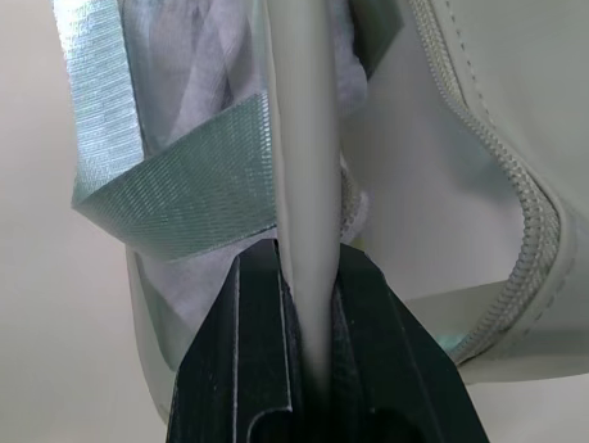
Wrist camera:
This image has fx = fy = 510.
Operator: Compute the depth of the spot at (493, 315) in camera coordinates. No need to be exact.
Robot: 9 cm
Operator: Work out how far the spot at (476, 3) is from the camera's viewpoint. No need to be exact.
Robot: 10 cm
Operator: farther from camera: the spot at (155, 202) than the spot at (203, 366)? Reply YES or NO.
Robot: YES
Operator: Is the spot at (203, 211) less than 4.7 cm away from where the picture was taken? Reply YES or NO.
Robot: NO
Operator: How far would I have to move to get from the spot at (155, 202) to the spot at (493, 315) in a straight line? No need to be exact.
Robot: 7 cm
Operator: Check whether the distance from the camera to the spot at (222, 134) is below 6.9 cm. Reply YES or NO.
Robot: NO
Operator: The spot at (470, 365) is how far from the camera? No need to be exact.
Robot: 9 cm
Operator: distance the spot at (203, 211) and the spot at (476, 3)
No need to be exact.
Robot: 7 cm
